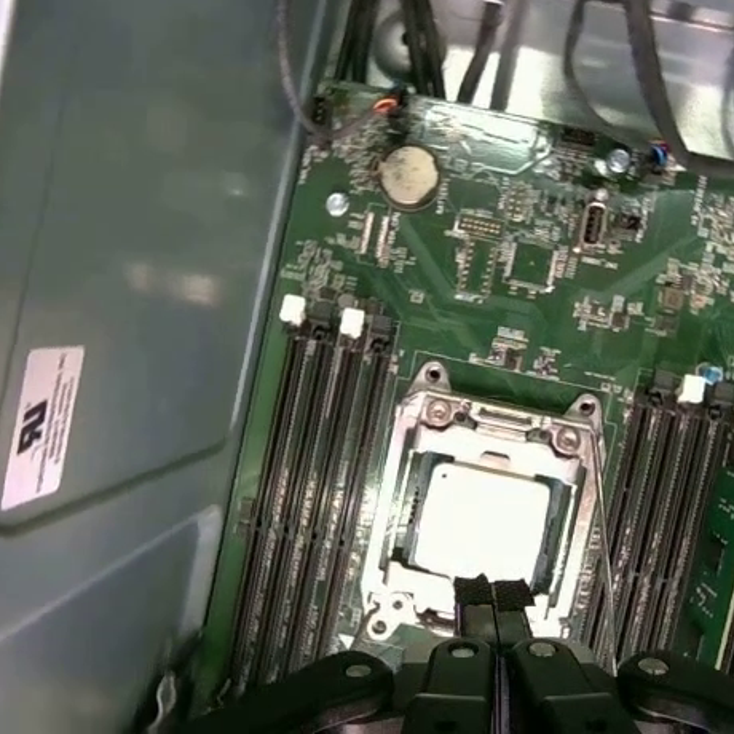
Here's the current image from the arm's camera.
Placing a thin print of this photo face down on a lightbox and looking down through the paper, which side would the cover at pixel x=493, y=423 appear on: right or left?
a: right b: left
b
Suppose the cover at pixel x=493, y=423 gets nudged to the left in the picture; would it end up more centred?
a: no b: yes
b
